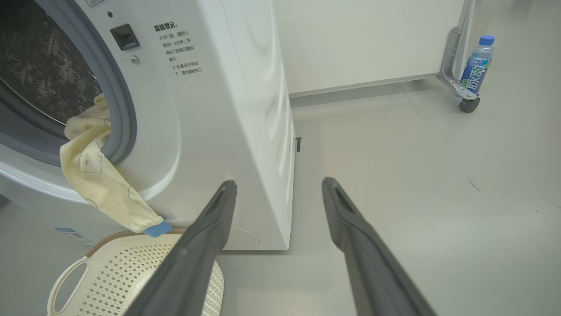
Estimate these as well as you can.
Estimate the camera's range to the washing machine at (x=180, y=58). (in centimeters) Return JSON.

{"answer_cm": 21}

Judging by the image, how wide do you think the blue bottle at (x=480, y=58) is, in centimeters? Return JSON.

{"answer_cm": 7}

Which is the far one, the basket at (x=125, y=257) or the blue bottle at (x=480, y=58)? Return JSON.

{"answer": "blue bottle"}

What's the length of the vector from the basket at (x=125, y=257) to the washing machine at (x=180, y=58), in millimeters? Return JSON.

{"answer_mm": 515}

